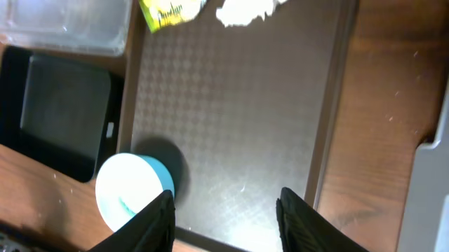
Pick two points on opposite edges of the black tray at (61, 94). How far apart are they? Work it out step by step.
Physical size ~ 20.0 cm
Edges: (45, 163), (69, 60)
Size in the image = sqrt((69 - 45)**2 + (163 - 60)**2) = 106 px
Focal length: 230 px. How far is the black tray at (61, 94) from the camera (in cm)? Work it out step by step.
Depth = focal length * physical size / size in the image = 230 * 20.0 / 106 = 43.4 cm
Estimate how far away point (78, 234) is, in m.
0.416
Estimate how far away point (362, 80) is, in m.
0.257
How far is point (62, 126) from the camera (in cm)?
42.0
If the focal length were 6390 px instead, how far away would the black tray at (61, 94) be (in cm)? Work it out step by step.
Depth = focal length * physical size / size in the image = 6390 * 20.0 / 106 = 1205.7 cm
